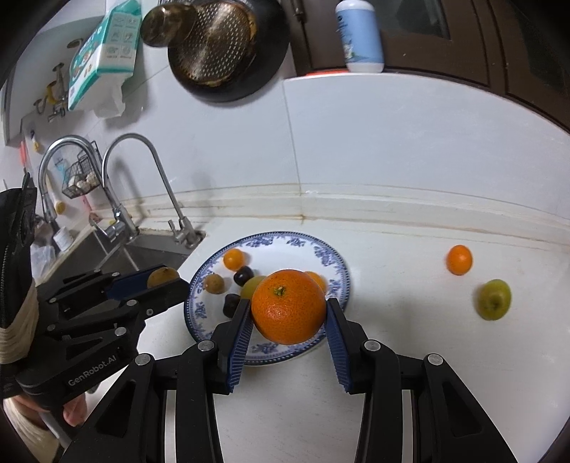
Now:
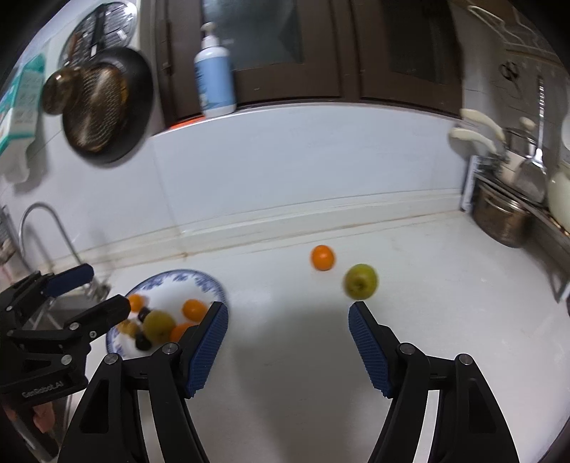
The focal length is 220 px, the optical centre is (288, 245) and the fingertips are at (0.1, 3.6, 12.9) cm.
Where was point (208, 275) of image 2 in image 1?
[331, 247]
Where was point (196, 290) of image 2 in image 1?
[314, 261]
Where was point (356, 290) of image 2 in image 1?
[490, 309]
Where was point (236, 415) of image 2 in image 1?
[324, 422]
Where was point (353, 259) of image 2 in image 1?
[482, 271]
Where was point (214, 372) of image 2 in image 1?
[311, 365]
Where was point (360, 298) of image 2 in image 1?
[489, 319]
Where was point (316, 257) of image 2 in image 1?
[454, 257]
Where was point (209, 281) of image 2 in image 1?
[331, 255]
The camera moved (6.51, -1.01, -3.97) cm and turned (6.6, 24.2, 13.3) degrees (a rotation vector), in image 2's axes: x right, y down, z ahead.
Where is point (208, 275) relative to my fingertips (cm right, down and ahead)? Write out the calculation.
In image 1: (331, 247)
Lens distortion: too large to triangulate
Estimated depth ≈ 34.6 cm
Right of the camera ≈ -13.1 cm
Down from the camera ≈ 5.1 cm
From the fingertips = (right, down, depth) − fingertips = (-13.1, 5.1, 34.6) − (0.1, 3.6, 12.9) = (-13.2, 1.5, 21.7) cm
Between the fingers? no
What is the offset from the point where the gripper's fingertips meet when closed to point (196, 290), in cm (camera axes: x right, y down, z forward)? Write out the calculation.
In image 1: (314, 261)
Lens distortion: too large to triangulate
Estimated depth ≈ 32.7 cm
Right of the camera ≈ -14.8 cm
Down from the camera ≈ 7.4 cm
From the fingertips = (right, down, depth) − fingertips = (-14.8, 7.4, 32.7) − (0.1, 3.6, 12.9) = (-14.9, 3.8, 19.8) cm
Between the fingers? no
